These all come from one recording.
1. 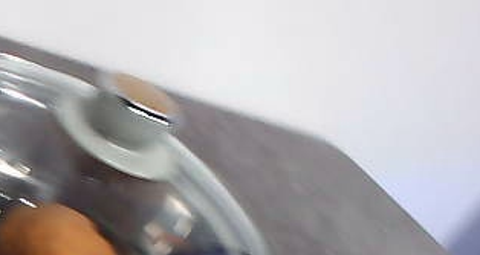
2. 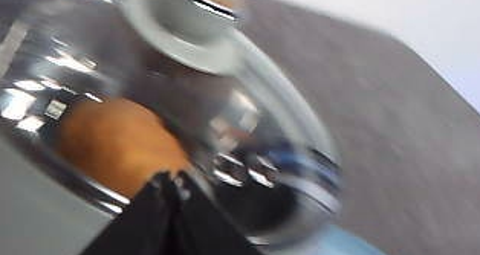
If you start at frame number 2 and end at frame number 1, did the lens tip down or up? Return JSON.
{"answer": "up"}

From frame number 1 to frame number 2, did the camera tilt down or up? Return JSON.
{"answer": "down"}

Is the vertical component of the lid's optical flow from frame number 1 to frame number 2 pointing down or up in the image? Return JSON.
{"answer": "up"}

